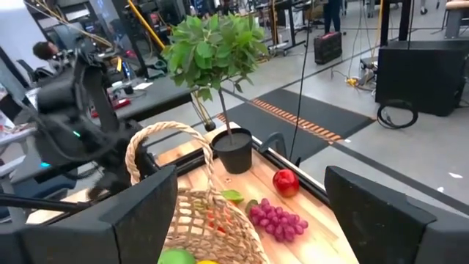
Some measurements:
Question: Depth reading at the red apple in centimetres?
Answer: 56.9 cm

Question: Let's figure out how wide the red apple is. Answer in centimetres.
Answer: 5.7 cm

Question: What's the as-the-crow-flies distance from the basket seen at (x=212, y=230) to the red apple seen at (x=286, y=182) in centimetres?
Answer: 22.3 cm

